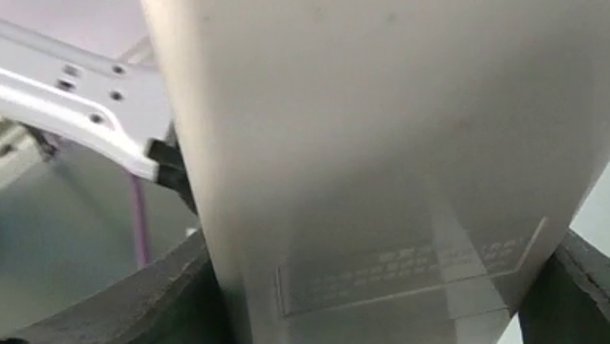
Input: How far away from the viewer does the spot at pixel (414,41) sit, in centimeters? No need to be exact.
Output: 6 centimeters
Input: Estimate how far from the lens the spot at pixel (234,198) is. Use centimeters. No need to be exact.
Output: 8 centimeters
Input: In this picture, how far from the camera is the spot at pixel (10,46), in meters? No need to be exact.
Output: 0.42 meters
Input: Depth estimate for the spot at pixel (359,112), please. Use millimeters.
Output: 67 millimeters
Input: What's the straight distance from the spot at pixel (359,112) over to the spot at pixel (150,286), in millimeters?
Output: 49 millimeters
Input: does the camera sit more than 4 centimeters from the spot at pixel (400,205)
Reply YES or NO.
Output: YES
